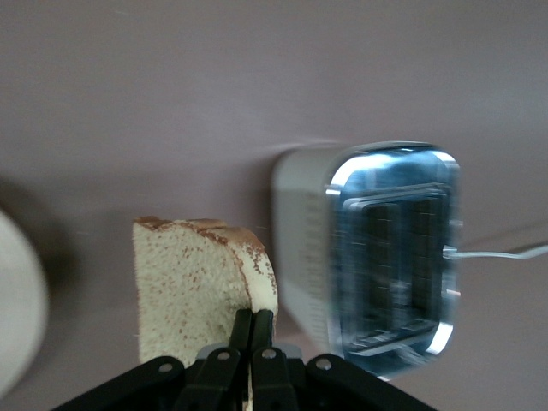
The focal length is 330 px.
Pixel column 437, row 205 lies at a distance from the bread at column 193, row 282 of about 26.8 cm.
From the lens, pixel column 350, row 291 is about 31.9 cm away.
The distance of pixel column 324, row 29 from pixel column 80, row 205 is about 39.3 cm.
Between pixel column 489, row 114 and pixel column 404, row 31, the one lying at greater depth is pixel column 489, row 114.
The front-to-back separation from the bread at column 193, row 282 back to pixel column 402, row 37 is 31.2 cm.
